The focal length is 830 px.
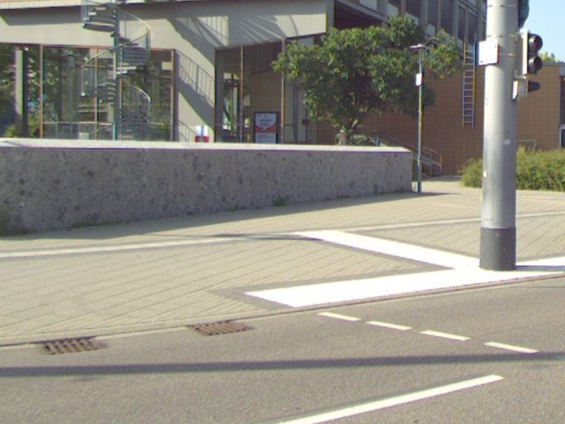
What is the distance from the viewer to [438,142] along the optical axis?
3702 centimetres

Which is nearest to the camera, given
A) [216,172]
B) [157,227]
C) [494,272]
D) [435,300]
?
[435,300]

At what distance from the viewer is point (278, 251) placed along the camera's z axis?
39.4 feet

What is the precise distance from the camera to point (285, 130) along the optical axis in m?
40.0

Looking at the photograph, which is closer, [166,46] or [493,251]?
[493,251]

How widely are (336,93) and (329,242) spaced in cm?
2018

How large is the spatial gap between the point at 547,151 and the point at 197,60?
54.3 feet

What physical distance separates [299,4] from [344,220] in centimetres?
2161

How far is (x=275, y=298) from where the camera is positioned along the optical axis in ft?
29.5

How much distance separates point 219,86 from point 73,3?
324 inches

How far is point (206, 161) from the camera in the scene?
17133mm

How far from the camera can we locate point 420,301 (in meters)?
8.90

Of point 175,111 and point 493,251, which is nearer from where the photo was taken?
point 493,251

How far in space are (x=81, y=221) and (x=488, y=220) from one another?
7100mm

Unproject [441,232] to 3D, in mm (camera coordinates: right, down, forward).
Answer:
(2754, 354, 14122)

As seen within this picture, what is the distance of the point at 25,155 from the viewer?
45.0 ft

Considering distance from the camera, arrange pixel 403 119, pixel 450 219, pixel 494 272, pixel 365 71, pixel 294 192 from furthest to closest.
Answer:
pixel 403 119 → pixel 365 71 → pixel 294 192 → pixel 450 219 → pixel 494 272

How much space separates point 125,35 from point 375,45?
12707 mm

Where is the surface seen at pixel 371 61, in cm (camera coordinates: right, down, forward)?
(352, -570, 3209)

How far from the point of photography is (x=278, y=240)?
42.6ft

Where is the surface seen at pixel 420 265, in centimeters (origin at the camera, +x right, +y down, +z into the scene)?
(188, 69, 1105)

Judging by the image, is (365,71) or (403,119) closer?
(365,71)

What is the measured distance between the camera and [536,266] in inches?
432
